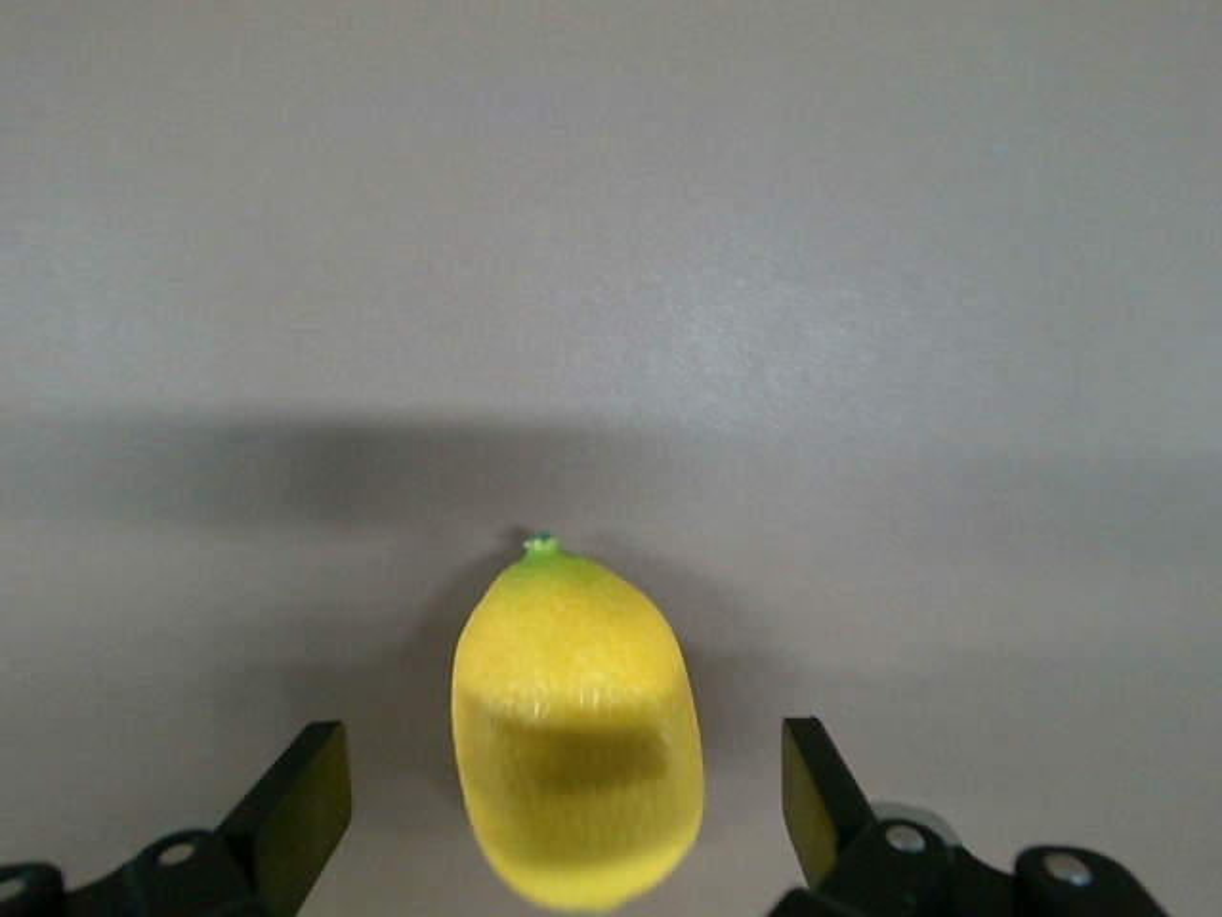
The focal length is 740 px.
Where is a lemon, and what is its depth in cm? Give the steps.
Pixel: (569, 702)
Edges: (456, 738), (692, 705)
Apparent size = sqrt((692 - 456)^2 + (738 - 705)^2) = 238 px
True size ≈ 5.5 cm
Depth = focal length * true size / apparent size = 740 * 5.5 / 238 = 17.1 cm
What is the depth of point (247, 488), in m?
0.21
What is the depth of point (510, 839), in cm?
16.2
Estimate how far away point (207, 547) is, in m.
0.21
